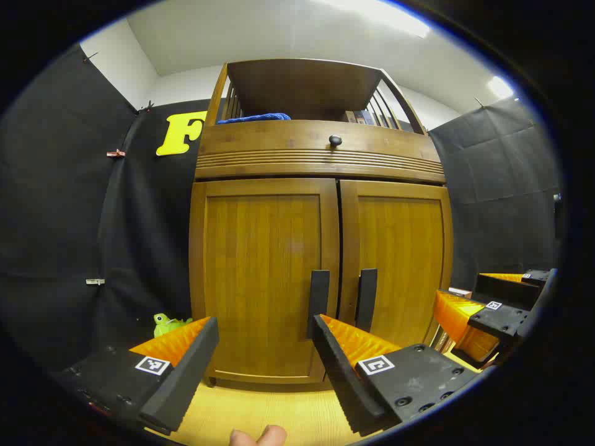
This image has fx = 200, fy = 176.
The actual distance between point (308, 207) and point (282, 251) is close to 0.106 metres.
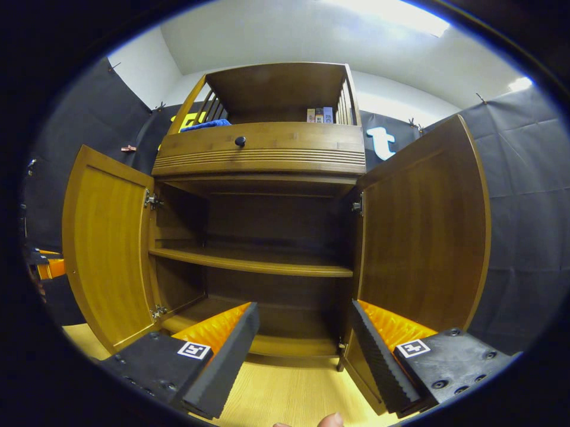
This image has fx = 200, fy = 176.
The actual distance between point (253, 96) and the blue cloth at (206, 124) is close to 0.448 metres.
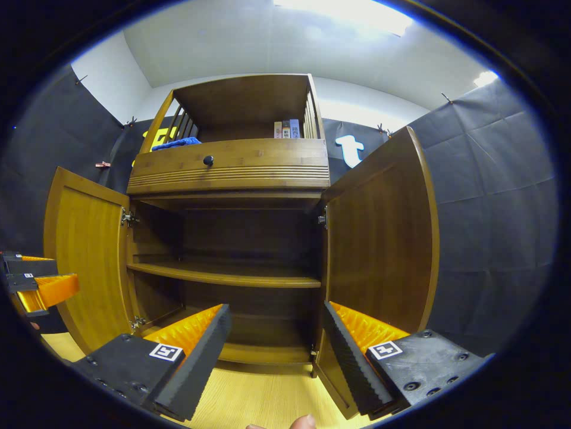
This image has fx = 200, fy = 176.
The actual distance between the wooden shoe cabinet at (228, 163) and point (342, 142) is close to 0.952 metres.
